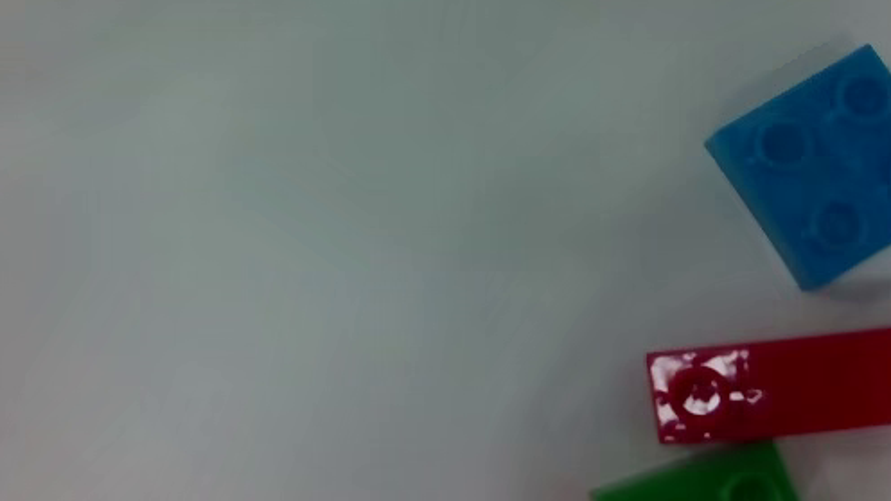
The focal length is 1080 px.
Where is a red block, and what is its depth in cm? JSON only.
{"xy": [742, 392], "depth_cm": 18.3}
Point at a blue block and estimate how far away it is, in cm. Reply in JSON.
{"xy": [834, 164], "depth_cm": 18.9}
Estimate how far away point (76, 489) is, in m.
0.200
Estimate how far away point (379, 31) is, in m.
0.212
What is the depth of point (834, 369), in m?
0.181
